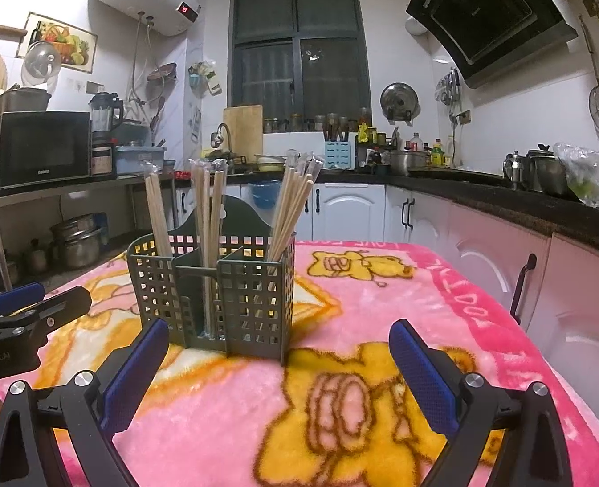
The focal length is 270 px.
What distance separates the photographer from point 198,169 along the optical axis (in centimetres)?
29.6

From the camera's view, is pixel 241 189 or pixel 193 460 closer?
pixel 193 460

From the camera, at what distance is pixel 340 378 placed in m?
0.236

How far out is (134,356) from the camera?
75mm

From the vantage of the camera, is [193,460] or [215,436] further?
[215,436]

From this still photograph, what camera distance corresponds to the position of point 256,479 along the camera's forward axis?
0.129m

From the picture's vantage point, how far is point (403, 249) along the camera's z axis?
2.161 ft

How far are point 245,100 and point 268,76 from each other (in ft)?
0.983

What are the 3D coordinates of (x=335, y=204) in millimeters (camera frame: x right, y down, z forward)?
(198, -214, 1497)

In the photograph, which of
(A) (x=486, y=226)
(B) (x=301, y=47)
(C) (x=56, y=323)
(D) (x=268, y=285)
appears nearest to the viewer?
(C) (x=56, y=323)

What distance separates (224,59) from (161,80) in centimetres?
59.0

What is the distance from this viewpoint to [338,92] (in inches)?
75.85

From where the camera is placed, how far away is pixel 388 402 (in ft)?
0.657

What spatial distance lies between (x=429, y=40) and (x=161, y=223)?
7.967 ft

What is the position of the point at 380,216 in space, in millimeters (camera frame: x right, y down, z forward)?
(456, -151, 1479)

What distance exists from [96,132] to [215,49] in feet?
4.853

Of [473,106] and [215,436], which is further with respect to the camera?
[473,106]

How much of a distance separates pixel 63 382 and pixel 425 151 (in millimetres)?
1706

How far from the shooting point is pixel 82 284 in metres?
0.414

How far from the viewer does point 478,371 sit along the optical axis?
0.703 feet

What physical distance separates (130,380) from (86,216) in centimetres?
122.2

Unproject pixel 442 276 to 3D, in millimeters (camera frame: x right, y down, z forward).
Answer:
(256, 57, 438)

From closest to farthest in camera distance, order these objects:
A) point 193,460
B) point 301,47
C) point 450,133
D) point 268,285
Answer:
point 193,460 < point 268,285 < point 450,133 < point 301,47
